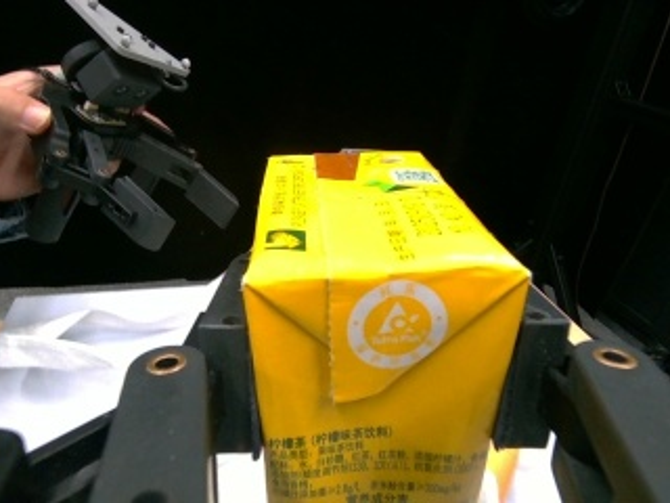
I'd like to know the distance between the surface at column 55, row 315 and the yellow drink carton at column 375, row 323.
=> 0.428 m
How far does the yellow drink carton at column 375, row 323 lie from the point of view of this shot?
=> 0.067 m
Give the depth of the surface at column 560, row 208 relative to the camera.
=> 1.343 m
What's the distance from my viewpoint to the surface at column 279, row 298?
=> 0.064 m
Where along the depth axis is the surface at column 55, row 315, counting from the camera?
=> 0.404 m
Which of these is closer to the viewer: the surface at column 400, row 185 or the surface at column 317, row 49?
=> the surface at column 400, row 185
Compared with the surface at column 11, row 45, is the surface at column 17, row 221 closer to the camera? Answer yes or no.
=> yes
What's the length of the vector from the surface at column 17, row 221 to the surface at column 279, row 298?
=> 0.352 m
